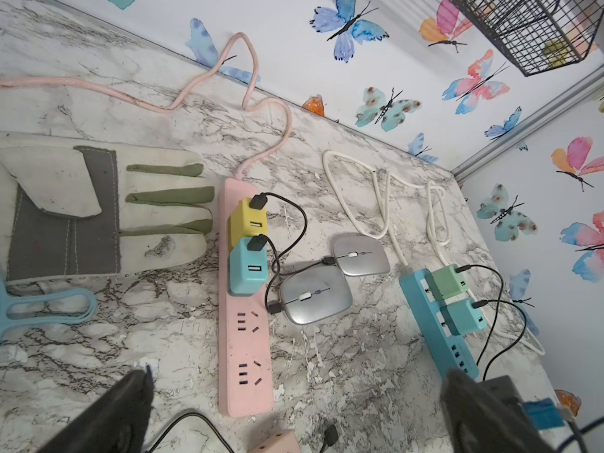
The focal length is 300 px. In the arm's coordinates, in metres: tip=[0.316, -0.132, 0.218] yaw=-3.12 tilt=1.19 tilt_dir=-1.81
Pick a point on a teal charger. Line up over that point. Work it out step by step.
Teal charger: at (247, 261)
Where the gripper would land: (151, 422)
Error right in the image ≈ 0.037 m
Error up in the image ≈ 0.108 m
Image right, in the arm's axes = (cos(yaw), sin(yaw)) = (cos(-3.12), sin(-3.12)) = (-1.000, -0.022)
Image up, in the arm's axes = (-sin(yaw), cos(yaw)) = (0.022, -1.000)
Move = error right × image right + error up × image up = 0.037 × (-1.000, -0.022) + 0.108 × (0.022, -1.000) = (-0.035, -0.109) m
Goal = tip + move = (0.316, -0.132) + (-0.035, -0.109) = (0.281, -0.241) m
Length of the move = √((-0.035)² + (-0.109)²) = 0.114 m
Already lined up (within 0.02 m)? 0.114 ≥ 0.02, so no
